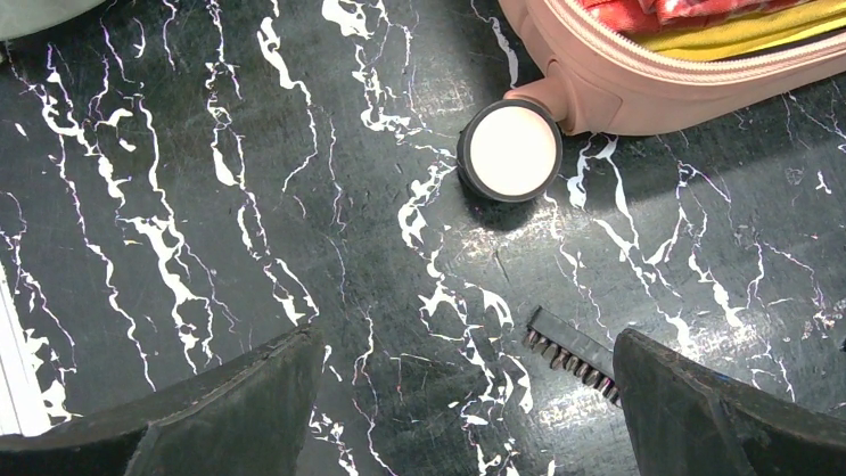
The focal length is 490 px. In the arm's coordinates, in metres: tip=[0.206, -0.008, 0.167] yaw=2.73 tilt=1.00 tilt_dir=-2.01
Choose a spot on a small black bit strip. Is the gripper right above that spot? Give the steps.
Small black bit strip: at (574, 353)
Spot straight below the gripper: (461, 337)
Error right in the image ≈ 0.068 m
Error up in the image ≈ -0.010 m
Image right, in the arm's axes = (cos(yaw), sin(yaw)) = (cos(2.73), sin(2.73)) = (-0.916, 0.400)
Image up, in the arm's axes = (-sin(yaw), cos(yaw)) = (-0.400, -0.916)
Move = error right * image right + error up * image up = 0.068 * (-0.916, 0.400) + (-0.010) * (-0.400, -0.916) = (-0.058, 0.036) m
Goal = tip + move = (0.206, -0.008) + (-0.058, 0.036) = (0.148, 0.028) m
Distance to move = sqrt((-0.058)^2 + 0.036^2) = 0.068 m
Lined up (within 0.02 m)? 0.068 >= 0.02, so no
